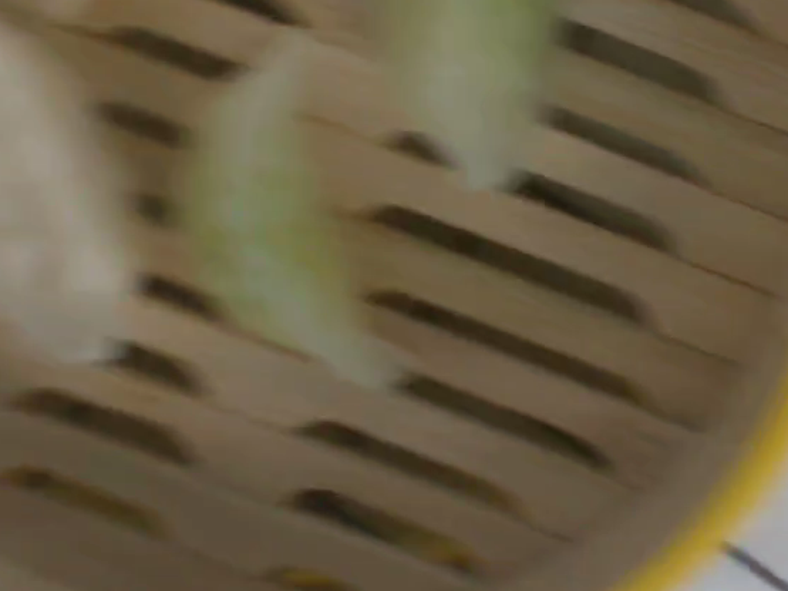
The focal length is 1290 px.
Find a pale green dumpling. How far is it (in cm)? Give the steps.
Pixel: (255, 210)
Opposite edges: (195, 249), (328, 213)
Size in pixels = √((328 − 195)² + (249 − 213)²) = 138 px
True size ≈ 2.6 cm
Distance = focal length × true size / size in pixels = 1290 × 2.6 / 138 = 24.3 cm
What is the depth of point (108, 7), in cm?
23.4
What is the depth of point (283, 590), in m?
0.239
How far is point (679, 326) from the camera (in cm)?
23.1
